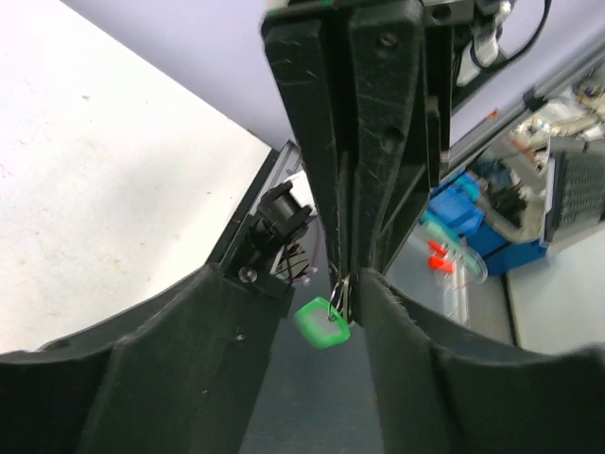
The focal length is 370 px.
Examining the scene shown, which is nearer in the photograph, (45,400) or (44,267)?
(45,400)

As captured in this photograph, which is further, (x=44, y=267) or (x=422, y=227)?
(x=422, y=227)

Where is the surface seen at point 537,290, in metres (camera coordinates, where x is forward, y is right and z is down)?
(2.587, 1.665, 0.418)

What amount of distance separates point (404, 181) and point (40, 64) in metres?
0.697

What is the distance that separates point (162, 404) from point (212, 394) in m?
0.444

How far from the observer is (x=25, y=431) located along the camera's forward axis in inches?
1.96

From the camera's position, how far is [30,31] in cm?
63.3

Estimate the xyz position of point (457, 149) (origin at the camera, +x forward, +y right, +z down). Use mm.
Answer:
(736, 311, -162)

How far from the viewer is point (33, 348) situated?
413 millimetres

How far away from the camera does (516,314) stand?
263.1 centimetres

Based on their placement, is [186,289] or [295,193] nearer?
[186,289]

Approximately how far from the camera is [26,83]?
1.891 feet

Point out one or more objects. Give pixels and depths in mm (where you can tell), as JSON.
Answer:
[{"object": "keyring", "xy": [336, 292]}, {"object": "green-headed key", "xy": [320, 323], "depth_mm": 158}]

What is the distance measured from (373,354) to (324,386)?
1.700ft

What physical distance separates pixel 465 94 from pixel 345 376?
0.461 m

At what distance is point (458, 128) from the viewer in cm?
72.3

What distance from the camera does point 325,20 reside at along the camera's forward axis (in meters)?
0.131

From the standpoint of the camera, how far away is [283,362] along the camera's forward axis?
22.41 inches
